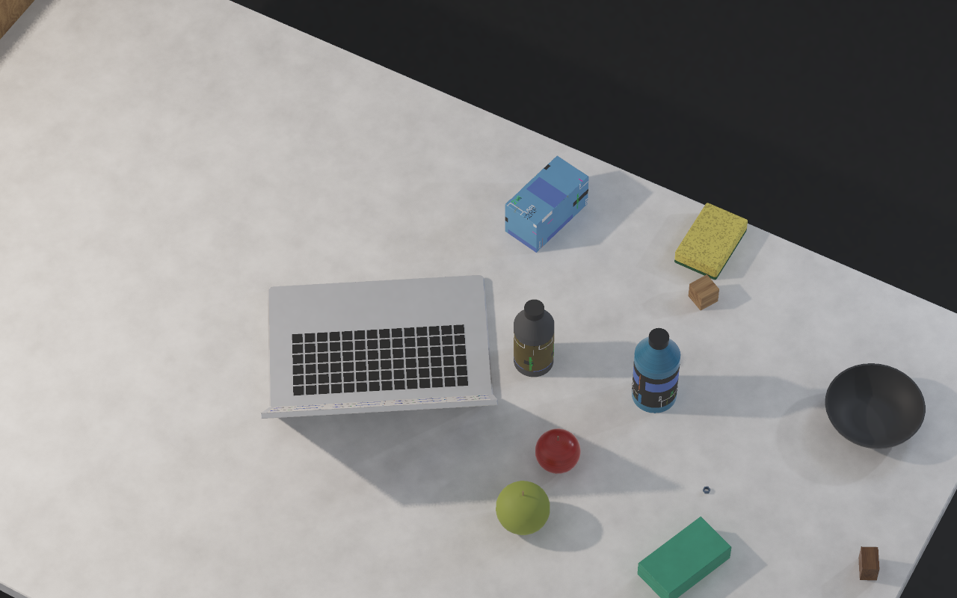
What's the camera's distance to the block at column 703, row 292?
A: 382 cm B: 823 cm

A

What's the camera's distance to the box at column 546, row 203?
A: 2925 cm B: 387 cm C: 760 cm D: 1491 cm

B

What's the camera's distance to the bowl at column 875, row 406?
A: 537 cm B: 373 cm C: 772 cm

B

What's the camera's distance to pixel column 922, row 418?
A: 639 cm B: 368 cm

B

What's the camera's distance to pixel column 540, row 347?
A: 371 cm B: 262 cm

A

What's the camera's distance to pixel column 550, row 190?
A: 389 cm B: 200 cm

A

